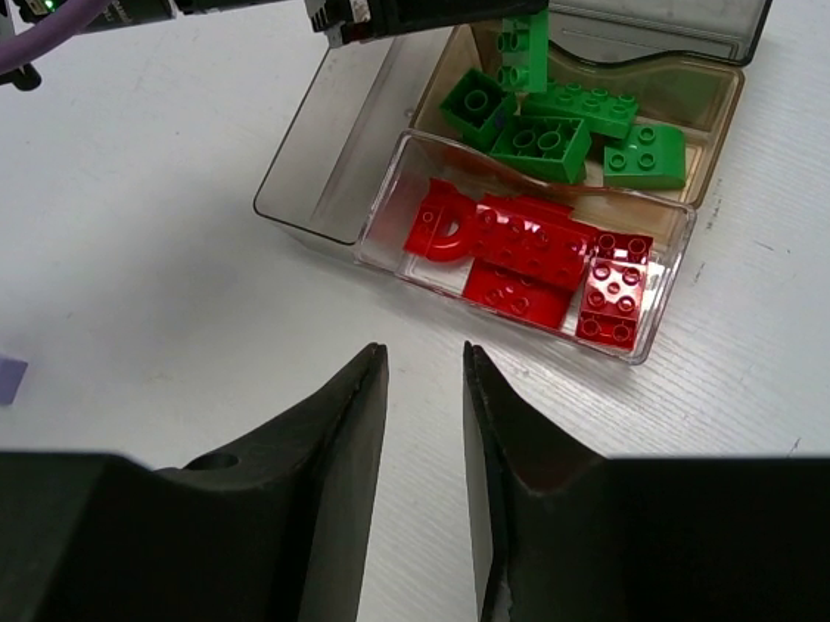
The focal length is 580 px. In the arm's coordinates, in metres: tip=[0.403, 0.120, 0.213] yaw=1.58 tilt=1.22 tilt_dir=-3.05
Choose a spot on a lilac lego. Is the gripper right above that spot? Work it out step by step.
Lilac lego: at (0, 373)
Going straight down, the gripper lands at: (516, 428)
Gap right in the picture ~ -0.367 m
Gap up in the picture ~ 0.041 m
Picture right, in the arm's axes = (cos(yaw), sin(yaw)) = (cos(1.58), sin(1.58)) = (-0.009, 1.000)
Picture up, in the arm's axes = (-sin(yaw), cos(yaw)) = (-1.000, -0.009)
Move = gap right * picture right + gap up * picture up = -0.367 * (-0.009, 1.000) + 0.041 * (-1.000, -0.009) = (-0.038, -0.367) m
Target = tip + move = (0.403, 0.120) + (-0.038, -0.367) = (0.365, -0.247) m
Length of the move = sqrt((-0.038)**2 + (-0.367)**2) = 0.369 m
Lined up (within 0.02 m)? 0.369 >= 0.02, so no
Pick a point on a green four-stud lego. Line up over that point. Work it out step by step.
Green four-stud lego: at (525, 34)
Going straight down, the gripper lands at: (516, 428)
Gap right in the picture ~ 0.025 m
Gap up in the picture ~ 0.166 m
Picture right, in the arm's axes = (cos(yaw), sin(yaw)) = (cos(1.58), sin(1.58)) = (-0.009, 1.000)
Picture up, in the arm's axes = (-sin(yaw), cos(yaw)) = (-1.000, -0.009)
Move = gap right * picture right + gap up * picture up = 0.025 * (-0.009, 1.000) + 0.166 * (-1.000, -0.009) = (-0.166, 0.024) m
Target = tip + move = (0.403, 0.120) + (-0.166, 0.024) = (0.237, 0.144) m
Length of the move = sqrt((-0.166)**2 + 0.024**2) = 0.168 m
Lined up before moving (within 0.02 m)? 0.168 >= 0.02, so no
